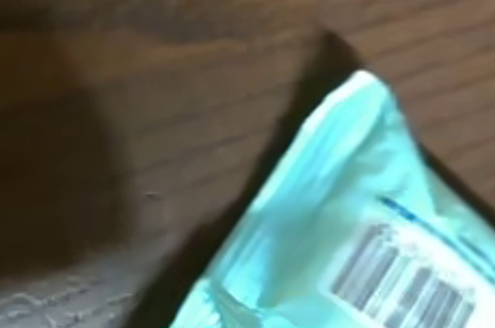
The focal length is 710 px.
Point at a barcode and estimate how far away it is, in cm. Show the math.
Location: (390, 281)
Endpoints: (386, 326), (428, 263)
Size in the image = √((428 - 386)² + (326 - 263)²) = 76 px
True size ≈ 1.3 cm
Distance from the camera = focal length · true size / size in the image = 710 · 1.3 / 76 = 12.1 cm
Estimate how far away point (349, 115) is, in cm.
12.0
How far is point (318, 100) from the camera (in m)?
0.13
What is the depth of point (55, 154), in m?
0.11
